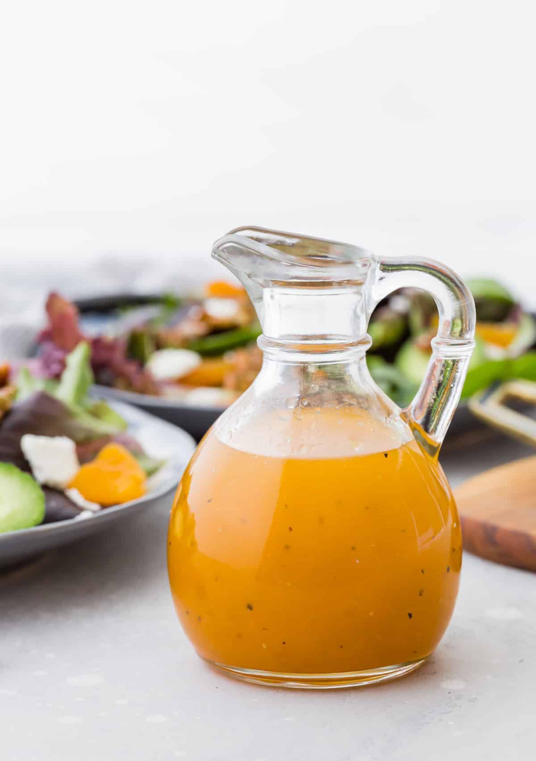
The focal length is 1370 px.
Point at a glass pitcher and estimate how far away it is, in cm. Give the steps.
Pixel: (324, 478)
Edges: (301, 684), (346, 246)
Size in pixels = sqrt((346 - 301)^2 + (684 - 246)^2) = 440 px
Real size ≈ 13.5 cm
Depth = focal length * real size / size in pixels = 1370 * 13.5 / 440 = 42.0 cm
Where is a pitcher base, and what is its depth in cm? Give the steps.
Pixel: (320, 677)
Edges: (210, 665), (423, 662)
Size in pixels = sqrt((423 - 210)^2 + (665 - 662)^2) = 213 px
Real size ≈ 6.6 cm
Depth = focal length * real size / size in pixels = 1370 * 6.6 / 213 = 42.5 cm
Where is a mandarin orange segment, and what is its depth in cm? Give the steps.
Pixel: (110, 477)
Edges: (69, 486), (144, 471)
Size in pixels = sqrt((144 - 69)^2 + (486 - 471)^2) = 76 px
Real size ≈ 3.0 cm
Depth = focal length * real size / size in pixels = 1370 * 3.0 / 76 = 54.1 cm
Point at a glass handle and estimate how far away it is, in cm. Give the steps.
Pixel: (443, 344)
Edges: (425, 259), (438, 449)
Size in pixels = sqrt((438 - 425)^2 + (449 - 259)^2) = 190 px
Real size ≈ 6.0 cm
Depth = focal length * real size / size in pixels = 1370 * 6.0 / 190 = 43.3 cm
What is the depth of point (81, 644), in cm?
47.1
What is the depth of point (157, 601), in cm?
50.9
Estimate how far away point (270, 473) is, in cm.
41.6
